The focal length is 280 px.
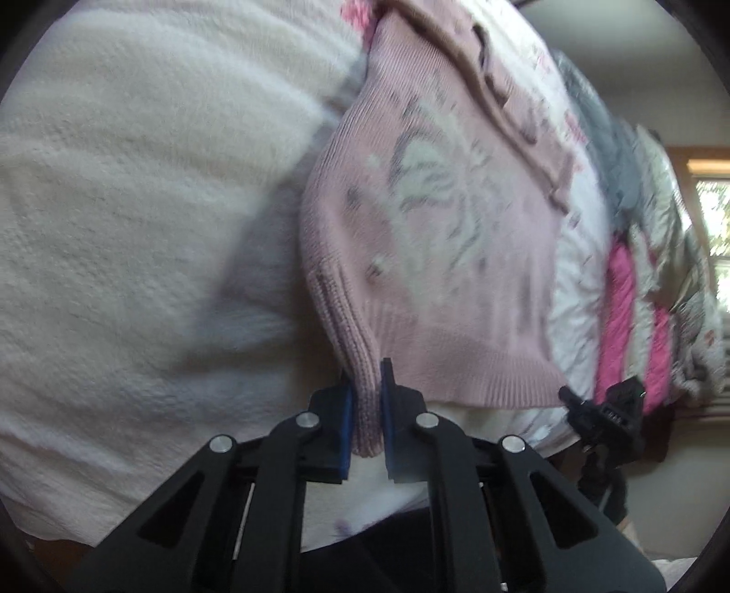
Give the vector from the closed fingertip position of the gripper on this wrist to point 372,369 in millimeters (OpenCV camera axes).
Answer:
(2, -7, -21)

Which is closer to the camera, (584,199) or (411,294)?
(411,294)

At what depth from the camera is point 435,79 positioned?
19.9cm

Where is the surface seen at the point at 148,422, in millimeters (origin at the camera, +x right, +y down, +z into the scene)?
(-109, 61, 98)

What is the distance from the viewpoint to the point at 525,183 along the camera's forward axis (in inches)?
13.38

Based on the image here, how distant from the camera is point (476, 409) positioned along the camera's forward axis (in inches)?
11.42

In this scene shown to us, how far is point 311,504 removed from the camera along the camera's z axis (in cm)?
17.9

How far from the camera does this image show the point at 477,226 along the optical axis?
10.30 inches

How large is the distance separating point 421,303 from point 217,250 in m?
0.14

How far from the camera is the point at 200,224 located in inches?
4.25

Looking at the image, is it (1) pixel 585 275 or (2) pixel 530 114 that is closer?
(2) pixel 530 114

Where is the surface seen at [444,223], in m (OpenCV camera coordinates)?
(0.064, -0.063, 0.221)

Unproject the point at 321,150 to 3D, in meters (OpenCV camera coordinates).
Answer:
(-0.027, -0.086, 0.145)

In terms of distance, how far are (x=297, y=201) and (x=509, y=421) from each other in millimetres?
396

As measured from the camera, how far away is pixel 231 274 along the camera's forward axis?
12.1cm

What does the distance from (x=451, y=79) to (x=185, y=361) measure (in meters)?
0.33

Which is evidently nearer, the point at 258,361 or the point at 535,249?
the point at 258,361

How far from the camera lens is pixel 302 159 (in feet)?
0.45

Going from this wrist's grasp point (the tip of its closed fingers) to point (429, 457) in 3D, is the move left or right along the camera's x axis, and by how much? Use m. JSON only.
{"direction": "right", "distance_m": 0.017}

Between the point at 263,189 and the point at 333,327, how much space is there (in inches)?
3.04

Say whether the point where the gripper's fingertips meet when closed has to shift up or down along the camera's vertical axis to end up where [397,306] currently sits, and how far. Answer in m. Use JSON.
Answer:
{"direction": "up", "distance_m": 0.030}

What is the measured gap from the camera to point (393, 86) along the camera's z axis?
164 mm

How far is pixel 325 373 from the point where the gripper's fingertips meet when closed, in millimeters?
42

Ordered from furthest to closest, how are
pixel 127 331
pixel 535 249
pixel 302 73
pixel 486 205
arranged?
pixel 535 249
pixel 486 205
pixel 302 73
pixel 127 331

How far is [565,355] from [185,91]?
2.198ft

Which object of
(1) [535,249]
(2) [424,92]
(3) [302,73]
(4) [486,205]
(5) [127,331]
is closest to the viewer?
(5) [127,331]

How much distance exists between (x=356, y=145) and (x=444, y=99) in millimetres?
142
